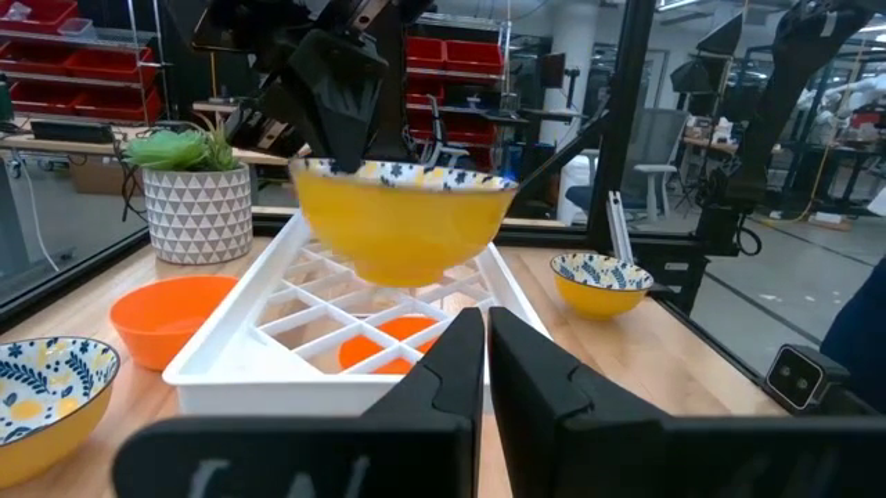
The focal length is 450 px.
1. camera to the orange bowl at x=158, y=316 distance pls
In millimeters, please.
About 429 millimeters.
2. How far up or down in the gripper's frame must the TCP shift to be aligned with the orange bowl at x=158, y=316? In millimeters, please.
Down: 148 millimeters.
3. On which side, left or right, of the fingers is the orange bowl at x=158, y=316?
Left.
